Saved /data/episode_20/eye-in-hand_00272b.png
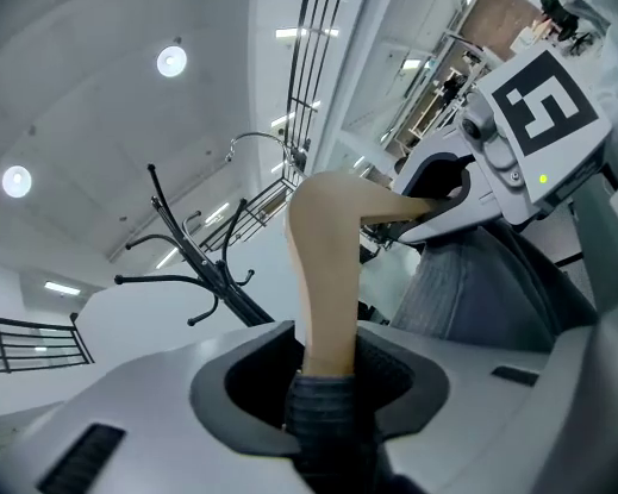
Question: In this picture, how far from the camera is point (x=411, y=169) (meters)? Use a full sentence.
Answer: The camera is separated from point (x=411, y=169) by 0.154 m.

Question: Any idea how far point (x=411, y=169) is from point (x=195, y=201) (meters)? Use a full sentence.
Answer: The Euclidean distance from point (x=411, y=169) to point (x=195, y=201) measures 6.677 m.

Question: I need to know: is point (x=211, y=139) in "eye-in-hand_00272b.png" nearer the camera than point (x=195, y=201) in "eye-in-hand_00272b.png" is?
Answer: yes

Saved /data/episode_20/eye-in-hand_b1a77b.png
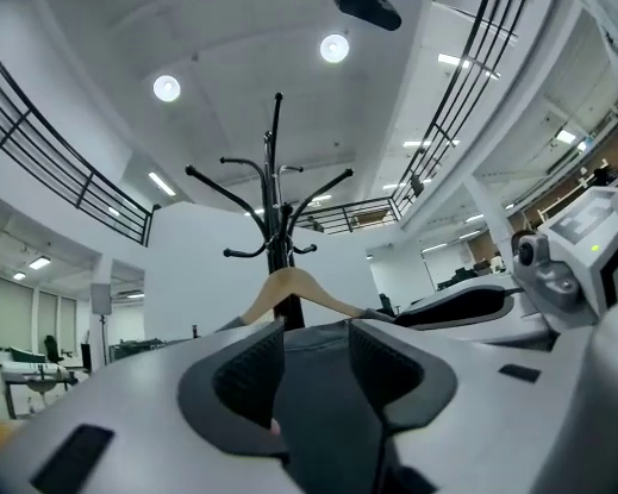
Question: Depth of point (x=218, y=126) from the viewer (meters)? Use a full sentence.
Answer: From where the picture was taken, point (x=218, y=126) is about 3.733 m away.

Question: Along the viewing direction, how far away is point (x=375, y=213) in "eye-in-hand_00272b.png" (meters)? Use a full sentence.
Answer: The distance from the camera to point (x=375, y=213) in "eye-in-hand_00272b.png" is 0.125 m.

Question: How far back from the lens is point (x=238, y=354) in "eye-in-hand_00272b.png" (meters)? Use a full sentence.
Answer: Relative to the camera, point (x=238, y=354) in "eye-in-hand_00272b.png" sits at a depth of 0.073 m.

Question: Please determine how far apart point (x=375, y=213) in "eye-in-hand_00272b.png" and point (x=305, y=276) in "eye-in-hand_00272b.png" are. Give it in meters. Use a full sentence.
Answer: The Euclidean distance from point (x=375, y=213) in "eye-in-hand_00272b.png" to point (x=305, y=276) in "eye-in-hand_00272b.png" measures 0.071 m.

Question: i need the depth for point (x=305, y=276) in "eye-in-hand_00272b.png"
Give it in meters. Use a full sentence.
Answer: The distance between the lens and point (x=305, y=276) in "eye-in-hand_00272b.png" is 0.099 m.

